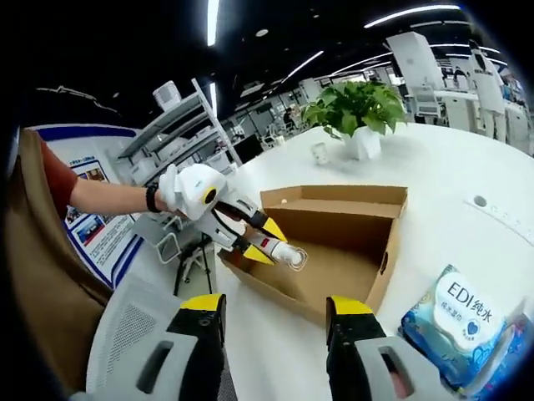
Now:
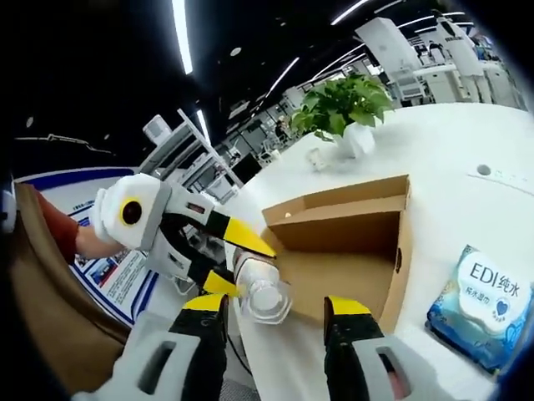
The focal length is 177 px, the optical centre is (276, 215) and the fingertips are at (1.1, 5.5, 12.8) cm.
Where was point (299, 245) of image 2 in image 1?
[290, 230]
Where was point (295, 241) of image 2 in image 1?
[287, 227]
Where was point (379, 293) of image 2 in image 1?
[359, 290]
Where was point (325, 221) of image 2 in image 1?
[319, 214]
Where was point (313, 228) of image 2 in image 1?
[306, 218]
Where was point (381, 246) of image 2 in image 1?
[368, 247]
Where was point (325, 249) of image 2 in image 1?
[314, 239]
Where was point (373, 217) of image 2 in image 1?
[366, 219]
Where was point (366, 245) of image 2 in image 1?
[354, 243]
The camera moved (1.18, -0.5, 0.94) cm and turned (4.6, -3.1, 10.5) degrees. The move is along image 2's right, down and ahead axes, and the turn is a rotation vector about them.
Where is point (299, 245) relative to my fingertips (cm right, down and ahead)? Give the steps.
In image 1: (290, 230)
Lens distortion: small
With the camera's turn undone = (290, 230) rotated by (-4.6, 3.1, -10.5) degrees = (304, 241)
Shift in x = 304 - 299 = 5 px, too small to triangulate
Depth: about 38.1 cm
Right of the camera = (x - centre x) * depth / focal length = (299 - 276) * 38.1 / 177 = 5.0 cm
Down from the camera = (y - centre y) * depth / focal length = (245 - 215) * 38.1 / 177 = 6.5 cm
Offset = (right, down, depth) - fingertips = (5.0, 6.5, 38.1) - (1.1, 5.5, 12.8) = (3.9, 1.0, 25.3) cm
Between the fingers? no
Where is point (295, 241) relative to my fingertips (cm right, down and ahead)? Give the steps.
In image 1: (287, 227)
Lens distortion: small
With the camera's turn undone = (287, 227) rotated by (-4.6, 3.1, -10.5) degrees = (300, 238)
Shift in x = 300 - 295 = 5 px, too small to triangulate
Depth: about 37.9 cm
Right of the camera = (x - centre x) * depth / focal length = (295 - 276) * 37.9 / 177 = 4.1 cm
Down from the camera = (y - centre y) * depth / focal length = (241 - 215) * 37.9 / 177 = 5.6 cm
Offset = (right, down, depth) - fingertips = (4.1, 5.6, 37.9) - (1.1, 5.5, 12.8) = (3.0, 0.1, 25.1) cm
Between the fingers? no
